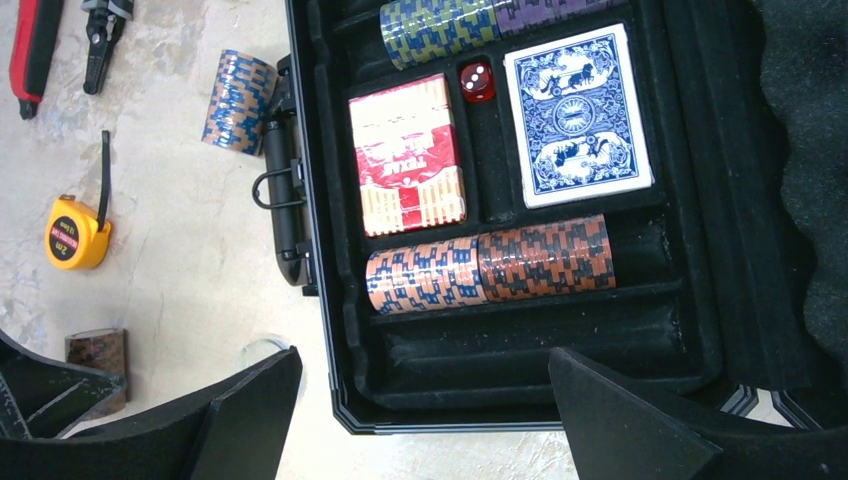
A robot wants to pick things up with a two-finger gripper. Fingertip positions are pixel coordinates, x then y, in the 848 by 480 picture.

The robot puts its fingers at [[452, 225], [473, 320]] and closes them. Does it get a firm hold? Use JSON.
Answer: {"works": true}

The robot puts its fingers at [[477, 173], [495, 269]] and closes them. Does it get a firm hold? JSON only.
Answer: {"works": false, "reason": "finger_hits_object"}

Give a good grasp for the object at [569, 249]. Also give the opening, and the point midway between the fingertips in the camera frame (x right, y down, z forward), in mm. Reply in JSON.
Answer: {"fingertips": [[476, 216], [491, 324]], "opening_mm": 62, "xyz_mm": [30, 14, 246]}

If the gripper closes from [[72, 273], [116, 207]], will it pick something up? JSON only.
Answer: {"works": true}

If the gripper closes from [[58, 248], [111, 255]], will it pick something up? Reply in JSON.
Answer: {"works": true}

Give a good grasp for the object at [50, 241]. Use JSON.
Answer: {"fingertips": [[85, 280], [89, 190]]}

